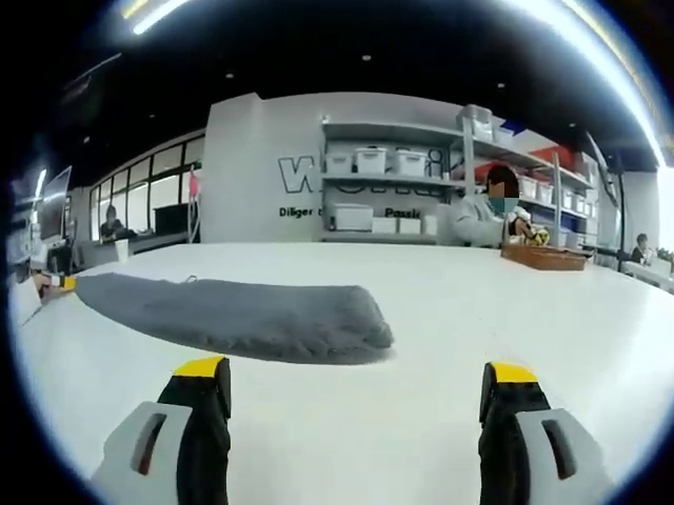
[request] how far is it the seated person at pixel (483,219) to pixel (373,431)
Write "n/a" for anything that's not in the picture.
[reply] The distance is about 1.30 metres.
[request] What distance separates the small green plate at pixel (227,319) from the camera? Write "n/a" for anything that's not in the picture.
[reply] n/a
